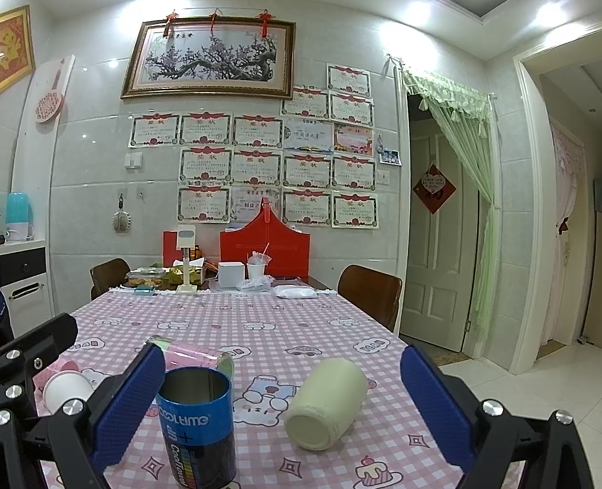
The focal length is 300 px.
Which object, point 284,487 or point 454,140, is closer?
point 284,487

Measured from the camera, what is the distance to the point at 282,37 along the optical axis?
56.76 inches

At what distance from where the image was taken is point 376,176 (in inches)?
64.49

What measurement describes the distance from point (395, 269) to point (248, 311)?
1154mm

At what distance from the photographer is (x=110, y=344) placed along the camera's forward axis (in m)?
0.476

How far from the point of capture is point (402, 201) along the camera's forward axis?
5.534 ft

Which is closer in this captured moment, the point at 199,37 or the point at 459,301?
the point at 199,37

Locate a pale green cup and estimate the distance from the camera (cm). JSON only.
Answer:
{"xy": [326, 411], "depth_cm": 26.0}

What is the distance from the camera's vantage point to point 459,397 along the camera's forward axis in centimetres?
7.3

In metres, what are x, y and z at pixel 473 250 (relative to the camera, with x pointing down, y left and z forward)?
(0.029, -1.347, 2.032)

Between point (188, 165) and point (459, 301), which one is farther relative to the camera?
point (459, 301)

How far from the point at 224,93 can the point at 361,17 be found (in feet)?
3.695

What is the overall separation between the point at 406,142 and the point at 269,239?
1.064 meters

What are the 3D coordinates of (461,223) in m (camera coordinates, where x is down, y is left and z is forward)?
(-0.183, -1.281, 2.116)

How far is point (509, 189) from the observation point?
1.783 meters

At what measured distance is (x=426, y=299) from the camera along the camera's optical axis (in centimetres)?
237.5

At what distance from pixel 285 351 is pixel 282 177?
3.695 feet

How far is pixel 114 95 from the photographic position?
126.9 cm
